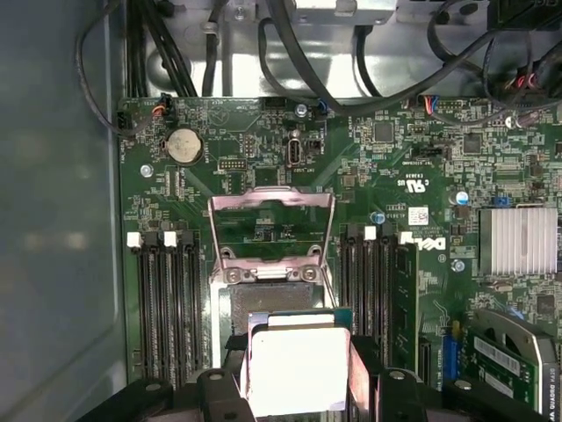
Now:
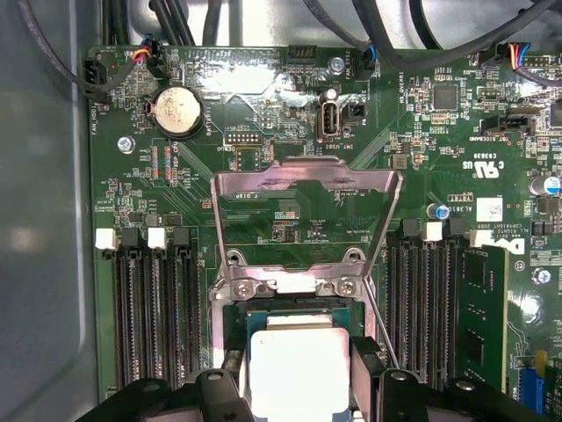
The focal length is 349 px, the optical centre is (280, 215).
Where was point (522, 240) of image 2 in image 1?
[444, 239]
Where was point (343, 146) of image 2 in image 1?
[307, 170]
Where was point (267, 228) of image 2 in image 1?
[250, 231]
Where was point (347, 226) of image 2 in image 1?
[310, 229]
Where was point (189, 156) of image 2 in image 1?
[192, 179]
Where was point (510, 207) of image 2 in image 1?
[434, 213]
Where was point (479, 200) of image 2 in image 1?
[410, 208]
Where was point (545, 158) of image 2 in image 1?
[460, 177]
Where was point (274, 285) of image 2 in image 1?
[255, 272]
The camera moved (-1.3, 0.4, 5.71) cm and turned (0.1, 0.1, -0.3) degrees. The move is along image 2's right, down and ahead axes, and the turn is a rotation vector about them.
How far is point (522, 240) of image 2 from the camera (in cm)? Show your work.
In image 1: (444, 239)
Lens distortion: small
Without the rotation = (444, 239) rotated by (-0.1, -0.1, 0.3) degrees = (443, 240)
Parallax in x = 443 - 522 = -79 px
Pixels from centre = 443 - 280 = 163 px
Depth = (focal length × move right - pixels from centre × move ahead) / parallax = (349 × (-1.3) - 163 × 5.71) / (-79) = (-453.7 - 930.73) / (-79) = -1384.43 / (-79) = 17.5 cm
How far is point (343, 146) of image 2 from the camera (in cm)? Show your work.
In image 1: (307, 170)
Lens distortion: small
Without the rotation = (307, 170) rotated by (-0.1, -0.1, 0.3) degrees = (307, 171)
Parallax in x = 307 - 343 = -36 px
Pixels from centre = 307 - 280 = 27 px
Depth = (focal length × move right - pixels from centre × move ahead) / parallax = (349 × (-1.3) - 27 × 5.71) / (-36) = (-453.7 - 154.17) / (-36) = -607.87 / (-36) = 16.9 cm
